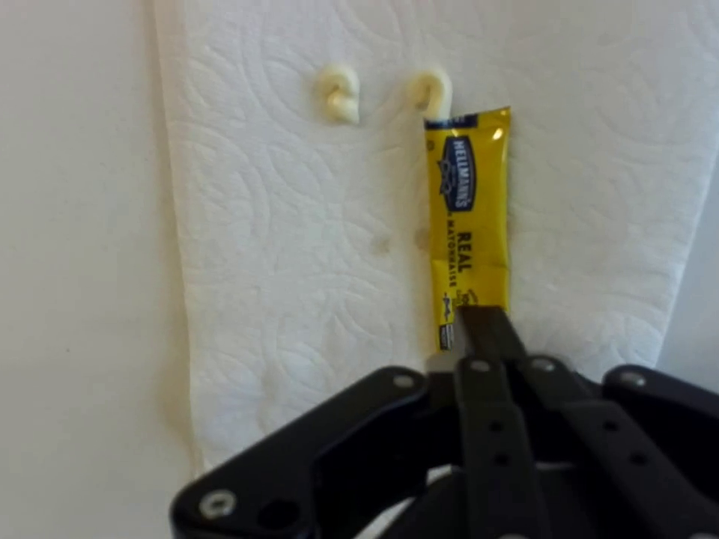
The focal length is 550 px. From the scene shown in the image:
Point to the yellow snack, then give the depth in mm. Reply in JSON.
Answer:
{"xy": [481, 224], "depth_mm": 190}

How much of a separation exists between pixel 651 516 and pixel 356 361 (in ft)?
0.50

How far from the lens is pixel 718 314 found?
0.654ft

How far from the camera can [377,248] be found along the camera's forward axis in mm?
202

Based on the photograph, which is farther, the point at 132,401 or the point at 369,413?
the point at 132,401

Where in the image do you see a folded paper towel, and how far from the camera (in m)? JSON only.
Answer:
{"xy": [298, 224], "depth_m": 0.200}

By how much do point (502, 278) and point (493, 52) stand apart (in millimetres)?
77

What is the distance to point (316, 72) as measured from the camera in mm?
180

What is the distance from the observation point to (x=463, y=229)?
19.1 cm

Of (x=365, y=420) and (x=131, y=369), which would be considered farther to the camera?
(x=131, y=369)

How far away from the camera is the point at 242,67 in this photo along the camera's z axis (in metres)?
0.18

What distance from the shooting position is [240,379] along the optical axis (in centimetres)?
22.6

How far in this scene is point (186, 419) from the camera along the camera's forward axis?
240mm

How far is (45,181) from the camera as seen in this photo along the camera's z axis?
20.6cm

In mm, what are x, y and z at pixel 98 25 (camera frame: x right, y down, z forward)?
(-85, -80, 184)

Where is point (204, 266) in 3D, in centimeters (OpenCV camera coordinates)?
(-5.8, -0.1, 21.0)

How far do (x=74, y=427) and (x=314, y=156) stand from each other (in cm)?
16.5

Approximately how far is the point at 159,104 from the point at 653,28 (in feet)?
0.52

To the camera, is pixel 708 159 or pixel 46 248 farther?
pixel 46 248
